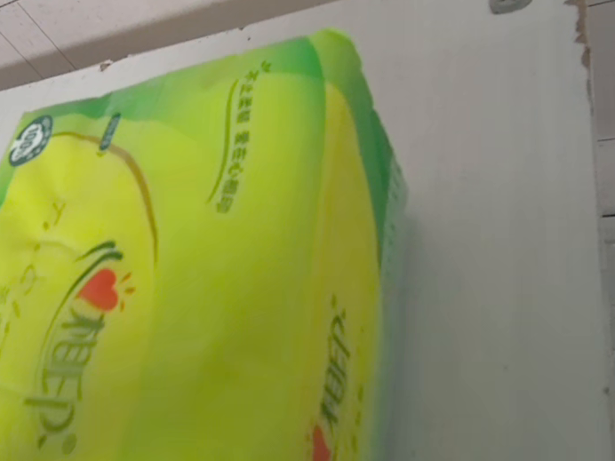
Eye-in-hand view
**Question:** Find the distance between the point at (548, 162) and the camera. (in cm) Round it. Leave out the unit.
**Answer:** 17

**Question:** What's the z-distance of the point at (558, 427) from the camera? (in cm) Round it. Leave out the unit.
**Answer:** 14

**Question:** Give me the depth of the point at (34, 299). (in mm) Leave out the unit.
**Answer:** 117

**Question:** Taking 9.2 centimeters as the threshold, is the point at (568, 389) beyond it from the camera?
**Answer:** Yep

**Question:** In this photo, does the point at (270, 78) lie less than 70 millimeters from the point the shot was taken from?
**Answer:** Nope

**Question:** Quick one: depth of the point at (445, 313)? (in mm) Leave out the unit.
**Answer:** 160

